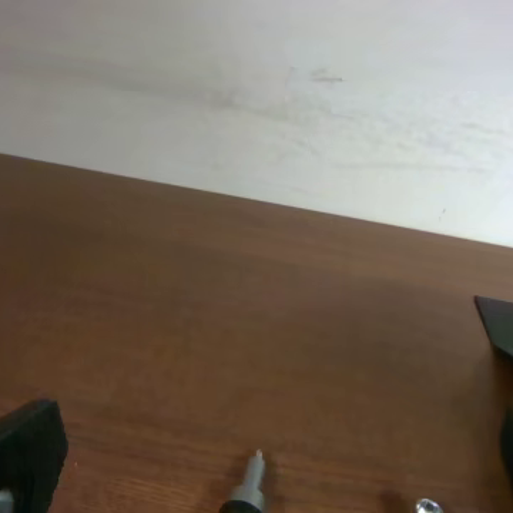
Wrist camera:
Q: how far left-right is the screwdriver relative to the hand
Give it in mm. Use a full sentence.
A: The off-center distance of the screwdriver from the gripper centerline is 19 mm to the left.
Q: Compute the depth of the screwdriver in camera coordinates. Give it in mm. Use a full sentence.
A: The camera sees the screwdriver at a depth of 245 mm.
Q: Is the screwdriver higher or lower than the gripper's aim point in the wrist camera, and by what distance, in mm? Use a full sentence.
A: The up/down offset of the screwdriver from the tool axis, in the gripper's own frame, is 147 mm down.
